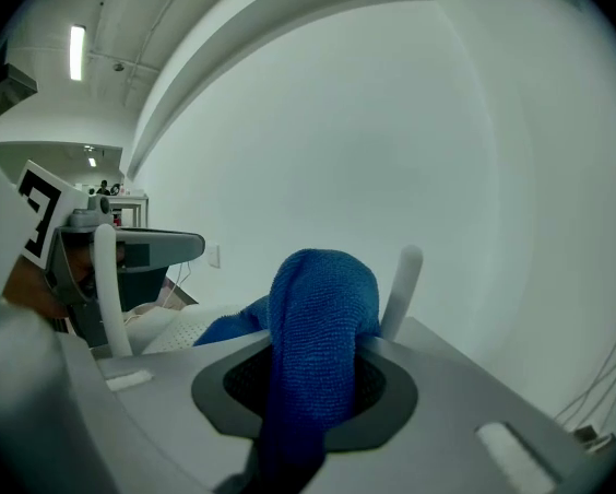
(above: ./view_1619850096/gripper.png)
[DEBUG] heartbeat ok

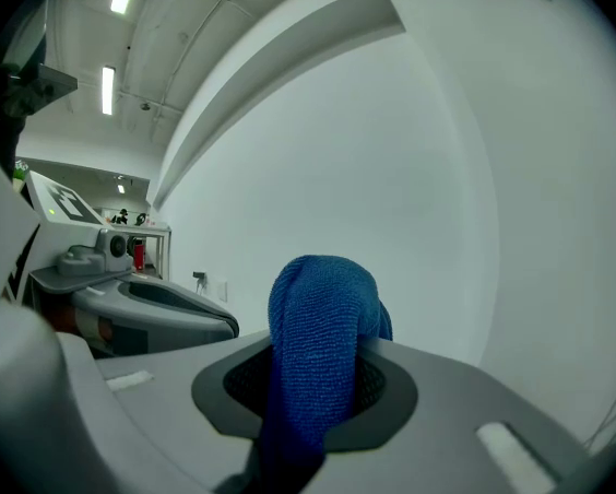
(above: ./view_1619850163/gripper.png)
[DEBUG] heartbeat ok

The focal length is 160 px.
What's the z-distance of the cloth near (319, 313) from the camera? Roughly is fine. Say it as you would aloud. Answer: Three inches
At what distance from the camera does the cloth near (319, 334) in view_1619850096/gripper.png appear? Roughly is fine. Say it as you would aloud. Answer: Three inches
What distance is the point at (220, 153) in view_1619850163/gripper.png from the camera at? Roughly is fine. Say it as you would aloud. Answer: Thirty-six inches
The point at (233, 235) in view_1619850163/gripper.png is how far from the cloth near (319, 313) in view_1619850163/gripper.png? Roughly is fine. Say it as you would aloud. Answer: Twenty-eight inches
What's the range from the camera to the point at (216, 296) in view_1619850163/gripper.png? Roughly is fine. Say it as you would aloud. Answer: Thirty inches
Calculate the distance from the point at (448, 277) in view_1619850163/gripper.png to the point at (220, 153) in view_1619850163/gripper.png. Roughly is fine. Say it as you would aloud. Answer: Fifty inches
